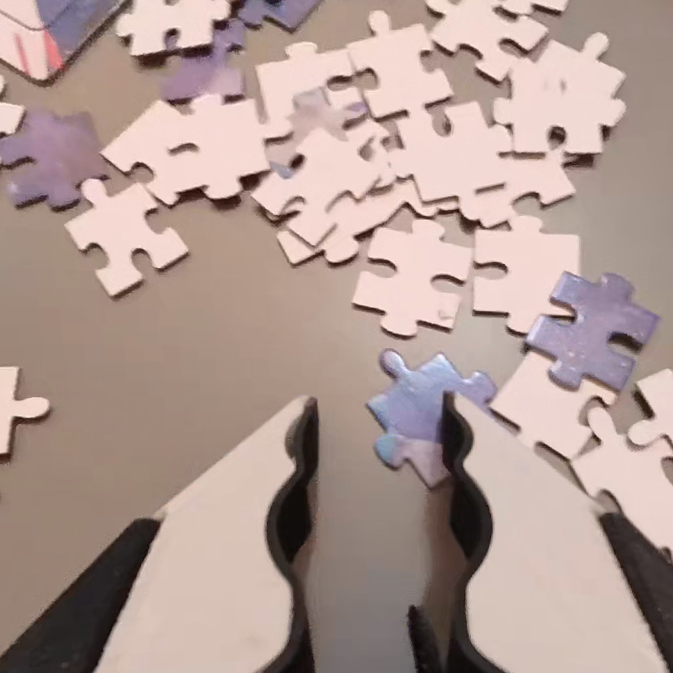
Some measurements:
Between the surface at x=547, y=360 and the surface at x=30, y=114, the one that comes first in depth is the surface at x=547, y=360.
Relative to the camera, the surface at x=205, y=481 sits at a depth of 100mm.
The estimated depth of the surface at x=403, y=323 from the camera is 169mm.
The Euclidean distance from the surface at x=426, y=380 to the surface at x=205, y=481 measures 80mm.
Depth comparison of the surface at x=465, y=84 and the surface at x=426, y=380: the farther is the surface at x=465, y=84.
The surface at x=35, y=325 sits 184mm from the camera.
